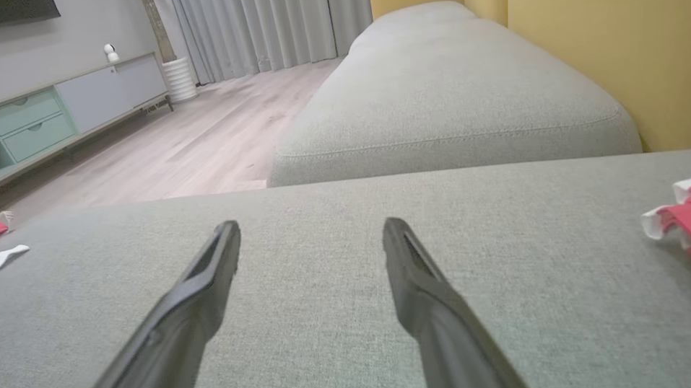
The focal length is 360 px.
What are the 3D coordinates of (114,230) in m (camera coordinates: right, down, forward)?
(-0.262, 0.041, 0.375)

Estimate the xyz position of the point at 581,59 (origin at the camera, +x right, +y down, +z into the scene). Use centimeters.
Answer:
(45.5, -26.1, 73.2)

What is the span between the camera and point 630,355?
165mm

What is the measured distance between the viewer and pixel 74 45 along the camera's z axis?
8.130 feet

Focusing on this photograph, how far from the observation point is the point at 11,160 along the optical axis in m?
1.701

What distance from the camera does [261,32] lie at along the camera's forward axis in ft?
12.066

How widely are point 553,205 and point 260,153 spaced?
1.457 metres

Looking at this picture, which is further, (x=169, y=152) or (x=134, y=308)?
(x=169, y=152)

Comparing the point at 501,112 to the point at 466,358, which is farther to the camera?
the point at 501,112

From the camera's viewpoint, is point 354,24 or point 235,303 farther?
point 354,24

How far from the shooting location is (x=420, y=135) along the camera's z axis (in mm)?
552

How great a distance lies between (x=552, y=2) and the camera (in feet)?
2.896

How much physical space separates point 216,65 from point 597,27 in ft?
12.898

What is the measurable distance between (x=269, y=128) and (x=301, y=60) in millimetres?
2109

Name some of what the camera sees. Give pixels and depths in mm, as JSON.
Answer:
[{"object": "wooden floor", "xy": [190, 144], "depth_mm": 1973}]

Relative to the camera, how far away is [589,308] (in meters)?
0.189

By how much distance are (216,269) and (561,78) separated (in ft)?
2.240

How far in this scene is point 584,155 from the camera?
504mm
